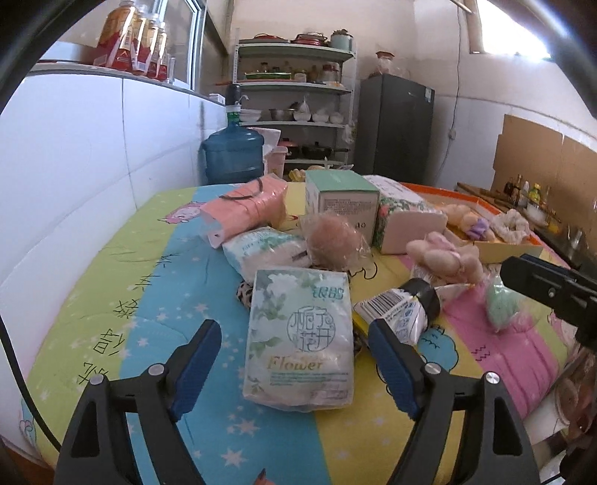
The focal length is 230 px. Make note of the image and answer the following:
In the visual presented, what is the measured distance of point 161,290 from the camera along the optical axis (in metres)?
0.180

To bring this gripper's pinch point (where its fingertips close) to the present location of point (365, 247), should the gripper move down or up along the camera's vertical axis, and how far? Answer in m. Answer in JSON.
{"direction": "up", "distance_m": 0.046}

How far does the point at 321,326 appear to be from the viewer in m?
0.113

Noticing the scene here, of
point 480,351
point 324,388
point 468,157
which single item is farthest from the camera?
point 468,157

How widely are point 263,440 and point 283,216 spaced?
22.1 cm

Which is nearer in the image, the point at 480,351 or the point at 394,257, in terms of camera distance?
the point at 480,351

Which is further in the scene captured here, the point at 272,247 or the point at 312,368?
the point at 272,247

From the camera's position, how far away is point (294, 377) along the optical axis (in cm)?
9.9

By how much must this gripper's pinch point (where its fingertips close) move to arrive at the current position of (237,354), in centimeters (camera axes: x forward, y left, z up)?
(0.6, 3.8, -2.6)

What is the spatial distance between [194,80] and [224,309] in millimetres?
1190

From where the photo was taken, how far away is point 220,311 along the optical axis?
0.166 metres

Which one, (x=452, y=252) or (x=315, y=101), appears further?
(x=315, y=101)

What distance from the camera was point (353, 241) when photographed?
0.179m

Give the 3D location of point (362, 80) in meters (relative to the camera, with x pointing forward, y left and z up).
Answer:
(1.655, -0.646, 1.772)

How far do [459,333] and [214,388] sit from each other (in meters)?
0.187

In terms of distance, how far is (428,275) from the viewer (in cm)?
15.7

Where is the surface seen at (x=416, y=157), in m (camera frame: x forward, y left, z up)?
(1.715, -1.090, 0.935)

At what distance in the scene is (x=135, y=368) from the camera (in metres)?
0.115

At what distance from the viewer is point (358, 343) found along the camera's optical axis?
134 millimetres

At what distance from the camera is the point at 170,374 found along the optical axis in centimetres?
6.7

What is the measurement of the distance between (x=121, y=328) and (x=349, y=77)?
7.723 ft

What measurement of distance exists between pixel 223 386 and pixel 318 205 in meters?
0.174

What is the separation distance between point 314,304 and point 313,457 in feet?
0.275

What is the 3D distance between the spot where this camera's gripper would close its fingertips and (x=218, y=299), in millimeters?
79

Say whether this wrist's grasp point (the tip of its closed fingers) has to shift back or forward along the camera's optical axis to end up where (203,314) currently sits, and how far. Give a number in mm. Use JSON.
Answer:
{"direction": "forward", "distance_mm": 31}

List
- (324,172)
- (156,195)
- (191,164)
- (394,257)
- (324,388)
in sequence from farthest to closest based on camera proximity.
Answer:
(191,164), (156,195), (324,172), (394,257), (324,388)

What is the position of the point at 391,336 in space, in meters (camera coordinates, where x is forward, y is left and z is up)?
(0.092, -0.042, -0.033)
